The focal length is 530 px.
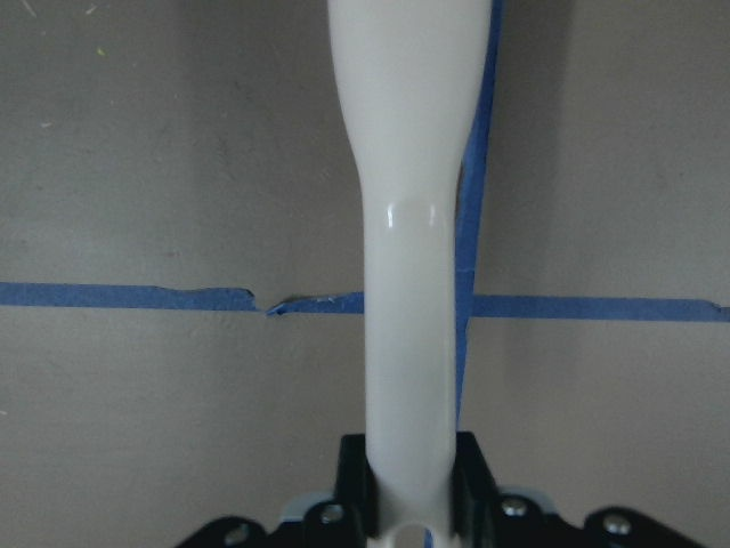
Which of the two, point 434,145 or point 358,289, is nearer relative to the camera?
point 434,145

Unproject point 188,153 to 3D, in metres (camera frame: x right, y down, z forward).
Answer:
(-0.065, -0.045, 0.195)

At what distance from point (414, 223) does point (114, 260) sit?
0.134 m

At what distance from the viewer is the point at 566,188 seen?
0.652ft

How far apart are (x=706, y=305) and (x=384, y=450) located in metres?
0.161

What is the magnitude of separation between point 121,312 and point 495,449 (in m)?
0.173

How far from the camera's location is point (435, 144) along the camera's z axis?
0.441 ft

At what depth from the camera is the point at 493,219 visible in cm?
20.2

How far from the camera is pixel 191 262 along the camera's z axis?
210mm

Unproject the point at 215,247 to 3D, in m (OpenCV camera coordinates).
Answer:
(-0.059, -0.011, 0.208)

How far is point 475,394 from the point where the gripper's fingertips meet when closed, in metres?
0.079

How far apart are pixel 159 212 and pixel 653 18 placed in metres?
0.190

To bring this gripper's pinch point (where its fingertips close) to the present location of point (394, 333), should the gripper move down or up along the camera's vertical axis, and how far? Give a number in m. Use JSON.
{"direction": "up", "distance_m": 0.043}

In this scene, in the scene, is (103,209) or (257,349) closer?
(103,209)

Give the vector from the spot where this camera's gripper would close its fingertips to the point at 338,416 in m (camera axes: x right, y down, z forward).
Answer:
(-0.025, 0.004, 0.075)

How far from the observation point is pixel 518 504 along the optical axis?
0.371ft

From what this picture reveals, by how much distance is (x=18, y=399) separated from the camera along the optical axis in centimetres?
23.1

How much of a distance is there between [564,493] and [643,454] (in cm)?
4.1

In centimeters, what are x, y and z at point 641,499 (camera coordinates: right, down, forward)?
(13.2, 10.7, 25.3)

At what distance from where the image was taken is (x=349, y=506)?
0.384 feet

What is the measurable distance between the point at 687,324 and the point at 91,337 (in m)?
0.249

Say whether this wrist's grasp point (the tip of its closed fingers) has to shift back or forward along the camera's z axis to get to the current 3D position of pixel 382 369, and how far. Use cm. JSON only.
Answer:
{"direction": "back", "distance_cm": 2.3}

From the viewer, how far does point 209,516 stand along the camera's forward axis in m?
0.254

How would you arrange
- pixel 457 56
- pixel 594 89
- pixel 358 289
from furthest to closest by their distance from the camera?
pixel 358 289, pixel 594 89, pixel 457 56

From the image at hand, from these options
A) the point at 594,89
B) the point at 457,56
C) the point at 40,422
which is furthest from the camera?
the point at 40,422

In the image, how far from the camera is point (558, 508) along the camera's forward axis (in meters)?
0.254

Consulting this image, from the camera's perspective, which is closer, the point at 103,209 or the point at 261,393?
the point at 103,209
